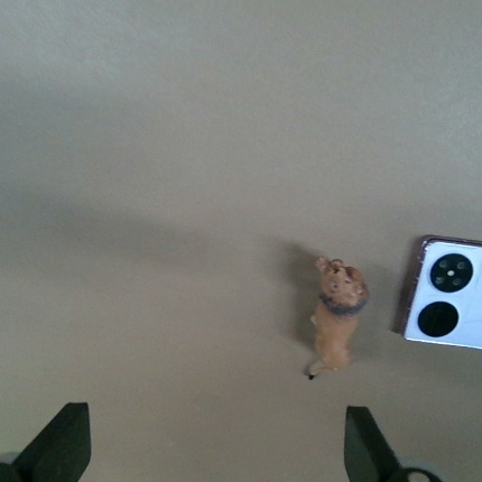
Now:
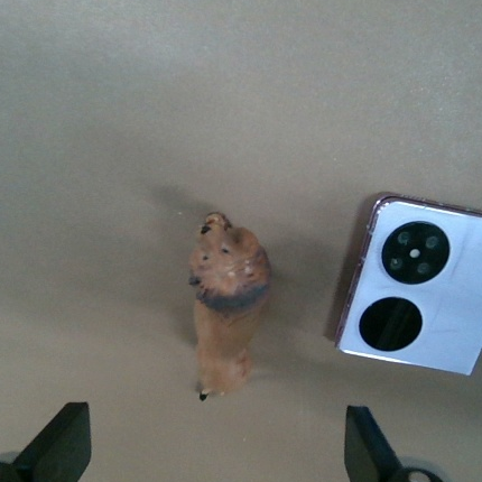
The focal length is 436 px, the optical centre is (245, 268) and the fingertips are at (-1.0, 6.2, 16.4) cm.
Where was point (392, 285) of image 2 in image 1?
[438, 294]
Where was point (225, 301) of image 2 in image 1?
[347, 310]
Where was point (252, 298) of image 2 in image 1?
[361, 307]
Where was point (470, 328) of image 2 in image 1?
out of view
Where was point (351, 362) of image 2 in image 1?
[413, 346]
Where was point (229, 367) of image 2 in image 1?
[341, 351]
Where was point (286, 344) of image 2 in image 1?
[367, 337]
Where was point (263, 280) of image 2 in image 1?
[366, 296]
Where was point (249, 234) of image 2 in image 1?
[355, 271]
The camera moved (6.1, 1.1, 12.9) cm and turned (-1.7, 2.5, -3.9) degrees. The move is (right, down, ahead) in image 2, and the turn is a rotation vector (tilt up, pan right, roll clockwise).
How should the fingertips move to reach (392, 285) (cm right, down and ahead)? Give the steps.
In image 1: (438, 294)
Lens distortion: small
With the camera's turn undone = (438, 294) rotated by (1.7, -2.5, 3.9) degrees = (414, 293)
Parallax in x = 414 - 392 = 22 px
Pixels from centre = 414 - 245 = 169 px
Depth = (focal length * move right - pixels from centre * move ahead) / parallax = (436 * 6.1 - 169 * 12.9) / 22 = (2659.6 - 2180.1) / 22 = 479.5 / 22 = 21.8 cm
Right of the camera = (x - centre x) * depth / focal length = (392 - 245) * 21.8 / 436 = 7.3 cm
Down from the camera = (y - centre y) * depth / focal length = (285 - 268) * 21.8 / 436 = 0.9 cm
Offset = (right, down, depth) - fingertips = (7.3, 0.9, 21.8) - (-1.0, 6.2, 16.4) = (8.3, -5.3, 5.4) cm
Between the fingers? no
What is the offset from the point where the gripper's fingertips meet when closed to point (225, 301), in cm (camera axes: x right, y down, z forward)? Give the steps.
In image 1: (347, 310)
Lens distortion: small
With the camera's turn undone = (347, 310) rotated by (1.7, -2.5, 3.9) degrees = (324, 303)
Parallax in x = 324 - 225 = 99 px
Pixels from centre = 324 - 245 = 79 px
Depth = (focal length * move right - pixels from centre * move ahead) / parallax = (436 * 6.1 - 79 * 12.9) / 99 = (2659.6 - 1019.1) / 99 = 1640.5 / 99 = 16.6 cm
Right of the camera = (x - centre x) * depth / focal length = (225 - 245) * 16.6 / 436 = -0.8 cm
Down from the camera = (y - centre y) * depth / focal length = (301 - 268) * 16.6 / 436 = 1.3 cm
Offset = (right, down, depth) - fingertips = (-0.8, 1.3, 16.6) - (-1.0, 6.2, 16.4) = (0.2, -4.9, 0.2) cm
Between the fingers? no
